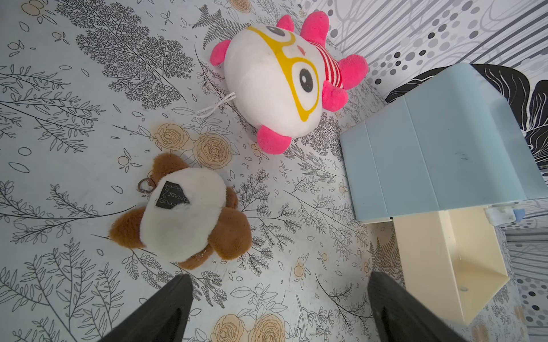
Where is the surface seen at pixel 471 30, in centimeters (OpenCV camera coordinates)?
(33.2, -22.7, 32.9)

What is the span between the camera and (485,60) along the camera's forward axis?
353mm

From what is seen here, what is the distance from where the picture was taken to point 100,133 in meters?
0.16

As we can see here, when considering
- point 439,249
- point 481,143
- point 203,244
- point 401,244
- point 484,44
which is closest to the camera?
point 203,244

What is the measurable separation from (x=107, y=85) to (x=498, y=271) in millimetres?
519

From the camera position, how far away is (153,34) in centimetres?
20.9

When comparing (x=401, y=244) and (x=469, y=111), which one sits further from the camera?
(x=401, y=244)

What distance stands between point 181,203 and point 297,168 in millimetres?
155

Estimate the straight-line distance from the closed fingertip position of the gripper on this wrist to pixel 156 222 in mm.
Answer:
98

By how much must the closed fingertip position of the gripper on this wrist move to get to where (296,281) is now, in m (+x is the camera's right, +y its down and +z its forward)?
(0.022, 0.064, 0.119)

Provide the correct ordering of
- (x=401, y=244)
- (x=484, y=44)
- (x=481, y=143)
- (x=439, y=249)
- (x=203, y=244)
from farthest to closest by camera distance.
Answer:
1. (x=484, y=44)
2. (x=401, y=244)
3. (x=439, y=249)
4. (x=481, y=143)
5. (x=203, y=244)

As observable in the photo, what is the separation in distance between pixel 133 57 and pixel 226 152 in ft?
0.41

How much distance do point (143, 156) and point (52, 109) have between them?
69mm

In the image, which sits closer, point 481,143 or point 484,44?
point 481,143

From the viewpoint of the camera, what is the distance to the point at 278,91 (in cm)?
18.3

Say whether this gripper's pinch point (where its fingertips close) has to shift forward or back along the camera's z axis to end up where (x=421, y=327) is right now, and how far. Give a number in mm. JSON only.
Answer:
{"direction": "back", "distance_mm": 33}

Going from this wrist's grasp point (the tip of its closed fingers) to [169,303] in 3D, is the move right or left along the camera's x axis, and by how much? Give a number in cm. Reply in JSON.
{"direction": "left", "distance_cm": 4.3}

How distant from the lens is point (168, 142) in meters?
0.19

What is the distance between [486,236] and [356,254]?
20.0 cm

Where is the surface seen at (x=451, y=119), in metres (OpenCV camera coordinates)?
(0.172, -0.049, 0.190)

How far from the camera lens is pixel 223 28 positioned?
0.26 meters

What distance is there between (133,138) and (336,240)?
25.3 centimetres

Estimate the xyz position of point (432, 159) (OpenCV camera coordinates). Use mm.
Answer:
(164, -13, 204)

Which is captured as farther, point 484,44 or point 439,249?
point 484,44

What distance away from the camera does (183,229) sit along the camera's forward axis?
142 mm

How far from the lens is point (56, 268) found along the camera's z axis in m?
0.13

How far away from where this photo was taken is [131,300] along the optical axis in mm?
143
